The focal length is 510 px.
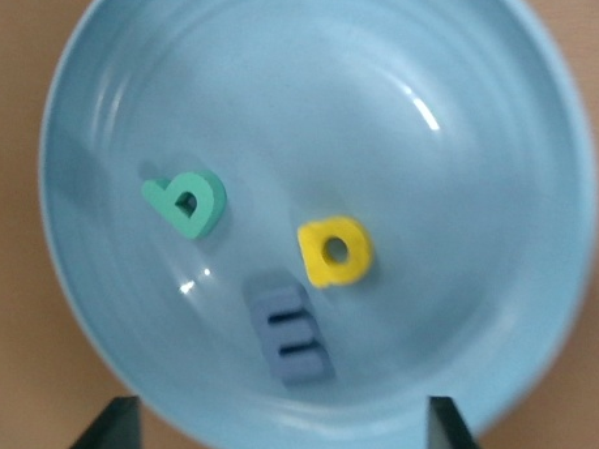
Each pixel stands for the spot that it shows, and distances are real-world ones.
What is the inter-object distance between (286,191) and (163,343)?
0.084m

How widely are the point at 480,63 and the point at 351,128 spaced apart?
4.8 cm

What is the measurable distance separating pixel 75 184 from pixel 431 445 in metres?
0.162

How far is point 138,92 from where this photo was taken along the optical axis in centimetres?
19.7

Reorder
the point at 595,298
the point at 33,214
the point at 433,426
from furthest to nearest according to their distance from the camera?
the point at 33,214, the point at 595,298, the point at 433,426

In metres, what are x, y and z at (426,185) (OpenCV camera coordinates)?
(0.045, -0.014, 0.176)

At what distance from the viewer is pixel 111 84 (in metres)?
0.194

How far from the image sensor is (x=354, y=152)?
0.596 ft

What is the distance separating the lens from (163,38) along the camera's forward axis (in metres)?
0.186

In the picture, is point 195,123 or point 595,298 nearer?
point 595,298

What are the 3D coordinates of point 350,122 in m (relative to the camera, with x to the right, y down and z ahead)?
(0.018, -0.037, 0.180)

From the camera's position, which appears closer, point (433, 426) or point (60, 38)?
point (433, 426)

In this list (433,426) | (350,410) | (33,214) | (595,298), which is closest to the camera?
(433,426)

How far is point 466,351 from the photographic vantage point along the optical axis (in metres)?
0.177

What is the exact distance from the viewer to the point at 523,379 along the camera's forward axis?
15.9 centimetres

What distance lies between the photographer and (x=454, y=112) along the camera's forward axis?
6.58 inches

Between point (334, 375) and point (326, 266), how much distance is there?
0.046 m

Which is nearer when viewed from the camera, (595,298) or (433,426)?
(433,426)

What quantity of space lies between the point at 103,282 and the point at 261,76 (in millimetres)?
106

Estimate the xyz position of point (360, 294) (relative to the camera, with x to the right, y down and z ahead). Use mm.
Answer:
(23, 26, 192)

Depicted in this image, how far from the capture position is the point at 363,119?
0.178 meters

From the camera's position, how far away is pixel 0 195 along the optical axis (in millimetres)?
242

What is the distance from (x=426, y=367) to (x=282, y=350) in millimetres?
57
